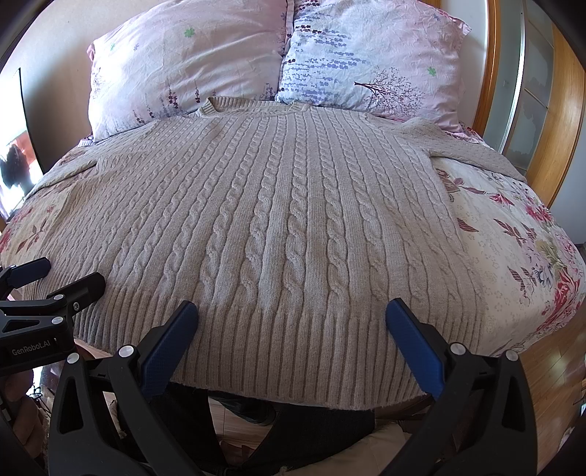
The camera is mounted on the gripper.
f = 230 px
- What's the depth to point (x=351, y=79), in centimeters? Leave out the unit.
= 34.3
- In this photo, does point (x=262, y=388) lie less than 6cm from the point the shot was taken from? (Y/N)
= N
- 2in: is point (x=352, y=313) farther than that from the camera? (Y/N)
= Y
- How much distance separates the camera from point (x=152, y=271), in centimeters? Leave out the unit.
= 12.5
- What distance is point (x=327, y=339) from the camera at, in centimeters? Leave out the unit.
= 10.2
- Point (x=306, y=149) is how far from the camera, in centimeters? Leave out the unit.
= 24.6
